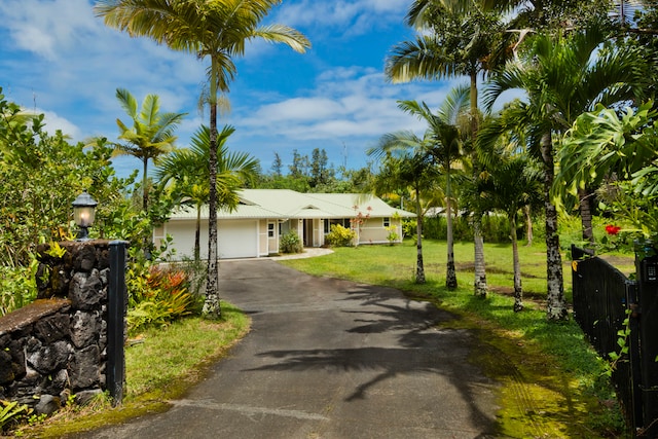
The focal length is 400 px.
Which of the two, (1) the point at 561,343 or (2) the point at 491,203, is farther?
(2) the point at 491,203

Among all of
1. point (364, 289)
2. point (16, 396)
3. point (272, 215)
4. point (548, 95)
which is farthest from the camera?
point (272, 215)

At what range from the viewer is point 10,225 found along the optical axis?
21.1ft

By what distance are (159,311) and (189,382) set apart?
3222 mm

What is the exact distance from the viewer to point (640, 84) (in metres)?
6.39

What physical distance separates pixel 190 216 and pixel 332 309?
1409 centimetres

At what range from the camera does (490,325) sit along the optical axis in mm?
9086

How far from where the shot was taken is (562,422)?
438 centimetres

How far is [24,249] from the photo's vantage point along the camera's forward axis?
21.8 ft

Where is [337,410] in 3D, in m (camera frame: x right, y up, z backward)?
(0.10, -2.24, -4.74)

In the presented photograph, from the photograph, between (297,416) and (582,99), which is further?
(582,99)

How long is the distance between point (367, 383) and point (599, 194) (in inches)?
298

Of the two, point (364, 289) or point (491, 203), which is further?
point (364, 289)

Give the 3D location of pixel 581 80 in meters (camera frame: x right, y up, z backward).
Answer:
(4.14, 2.27, -6.62)

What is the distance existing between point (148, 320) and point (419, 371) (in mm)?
5553

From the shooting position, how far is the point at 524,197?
9828 mm

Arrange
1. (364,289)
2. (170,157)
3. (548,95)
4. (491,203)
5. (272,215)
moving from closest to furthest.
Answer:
(548,95) → (491,203) → (170,157) → (364,289) → (272,215)

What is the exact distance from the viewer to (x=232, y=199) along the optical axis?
14500 mm

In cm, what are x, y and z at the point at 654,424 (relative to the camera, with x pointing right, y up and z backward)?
(270, -170, -336)

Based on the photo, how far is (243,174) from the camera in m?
13.9

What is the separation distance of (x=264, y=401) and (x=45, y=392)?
2433 mm

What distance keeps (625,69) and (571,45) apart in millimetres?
893

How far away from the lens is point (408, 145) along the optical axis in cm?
1344
